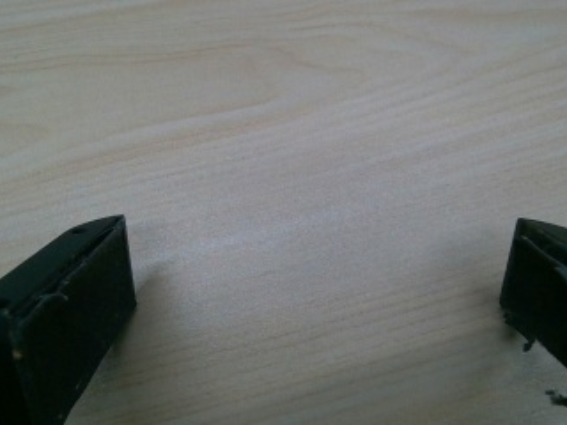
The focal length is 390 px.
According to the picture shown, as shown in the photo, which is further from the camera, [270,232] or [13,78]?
[13,78]

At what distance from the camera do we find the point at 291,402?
0.092 metres

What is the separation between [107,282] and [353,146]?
3.12 inches

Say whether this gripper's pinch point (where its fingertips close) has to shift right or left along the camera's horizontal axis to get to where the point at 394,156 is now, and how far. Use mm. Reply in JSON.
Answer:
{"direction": "right", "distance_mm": 25}

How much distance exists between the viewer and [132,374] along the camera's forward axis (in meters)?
0.094

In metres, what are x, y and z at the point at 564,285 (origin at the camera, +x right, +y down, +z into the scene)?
(0.050, 0.013, 0.069)

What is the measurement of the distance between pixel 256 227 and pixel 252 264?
0.011 meters

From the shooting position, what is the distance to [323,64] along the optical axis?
13.4 cm

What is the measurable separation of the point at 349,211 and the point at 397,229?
0.047ft

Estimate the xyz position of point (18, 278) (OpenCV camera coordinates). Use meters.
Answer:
(-0.044, 0.011, 0.063)

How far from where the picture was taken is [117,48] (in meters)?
0.140

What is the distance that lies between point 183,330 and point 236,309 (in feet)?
0.048

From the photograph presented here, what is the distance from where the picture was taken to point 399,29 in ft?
0.463

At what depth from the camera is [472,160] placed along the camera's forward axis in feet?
0.382

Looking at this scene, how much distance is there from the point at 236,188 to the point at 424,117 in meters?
0.064

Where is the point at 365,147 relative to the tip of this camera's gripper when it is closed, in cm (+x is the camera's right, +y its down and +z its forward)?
(1.6, -2.8, 0.6)

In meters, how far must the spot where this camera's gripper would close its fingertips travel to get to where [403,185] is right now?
0.031

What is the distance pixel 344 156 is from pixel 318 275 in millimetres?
38

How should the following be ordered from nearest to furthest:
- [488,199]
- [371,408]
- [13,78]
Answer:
[371,408]
[488,199]
[13,78]

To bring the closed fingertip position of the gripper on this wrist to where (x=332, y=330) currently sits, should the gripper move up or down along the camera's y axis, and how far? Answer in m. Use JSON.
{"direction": "down", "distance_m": 0.023}

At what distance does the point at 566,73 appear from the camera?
0.430 feet

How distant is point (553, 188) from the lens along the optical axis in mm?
113

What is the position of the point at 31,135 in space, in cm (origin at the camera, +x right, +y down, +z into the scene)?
(-8.2, -2.5, 12.4)

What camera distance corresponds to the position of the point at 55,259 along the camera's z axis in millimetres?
69

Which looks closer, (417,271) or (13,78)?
(417,271)

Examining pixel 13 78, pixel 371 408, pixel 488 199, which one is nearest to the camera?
pixel 371 408
